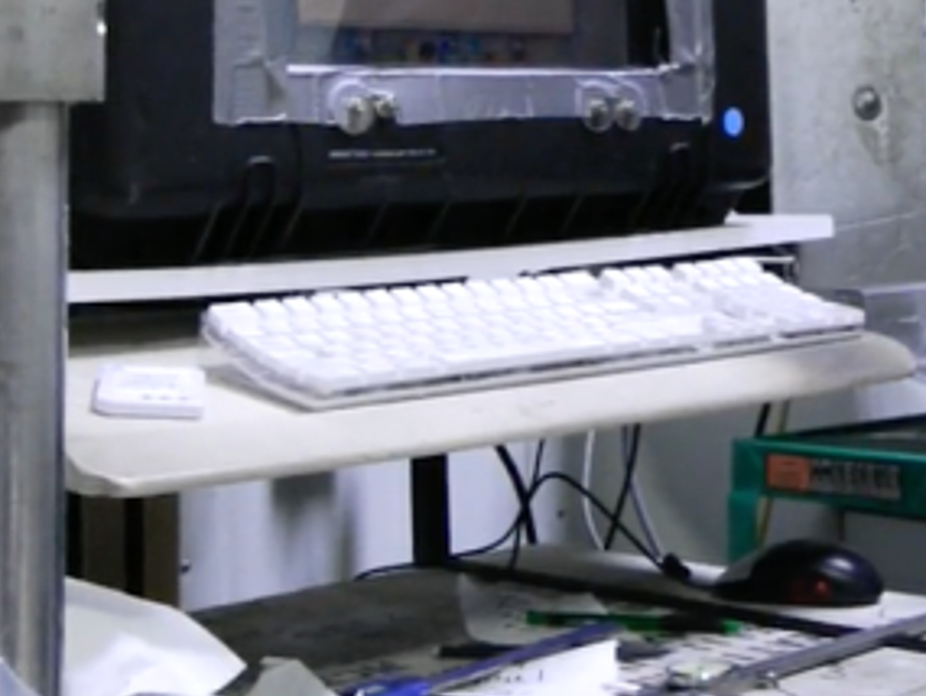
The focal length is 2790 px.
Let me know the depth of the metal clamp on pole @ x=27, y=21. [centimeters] 136.6 centimeters
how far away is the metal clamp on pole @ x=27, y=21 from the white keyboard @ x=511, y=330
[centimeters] 50.2 centimeters
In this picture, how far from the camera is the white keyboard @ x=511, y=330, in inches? 70.6 inches
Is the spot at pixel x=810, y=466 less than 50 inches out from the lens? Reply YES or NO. NO
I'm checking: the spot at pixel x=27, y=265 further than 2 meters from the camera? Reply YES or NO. NO
